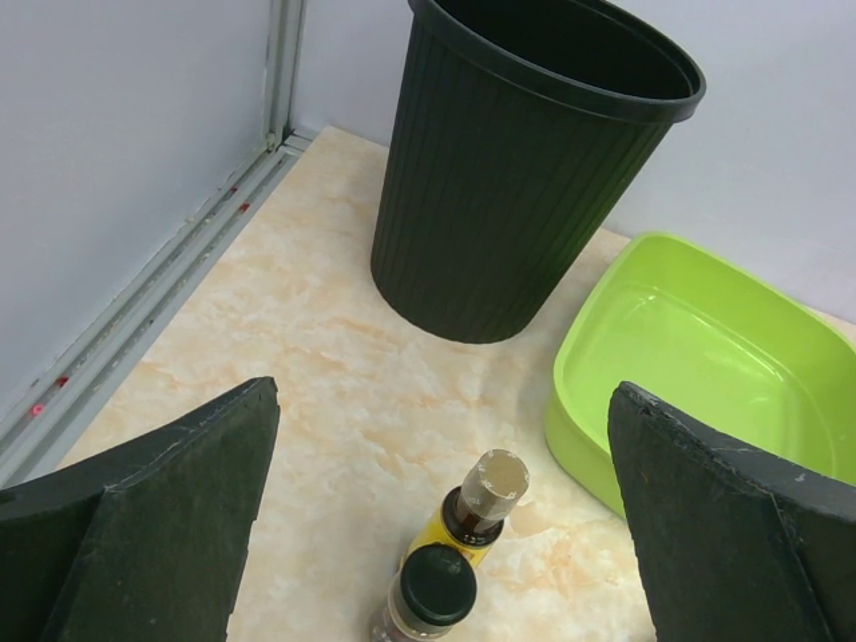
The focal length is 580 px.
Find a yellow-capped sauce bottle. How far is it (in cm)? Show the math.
Position in the image: (464, 524)
Edge pixels: (447, 496), (499, 534)
Span in the image = √((499 − 447)² + (534 − 496)²) = 64 px
Real span ≈ 3.4 cm
Depth = focal length × real span ÷ span in the image = 580 × 3.4 ÷ 64 = 30.8 cm
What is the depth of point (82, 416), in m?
0.413
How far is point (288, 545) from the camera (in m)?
0.385
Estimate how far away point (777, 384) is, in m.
0.647
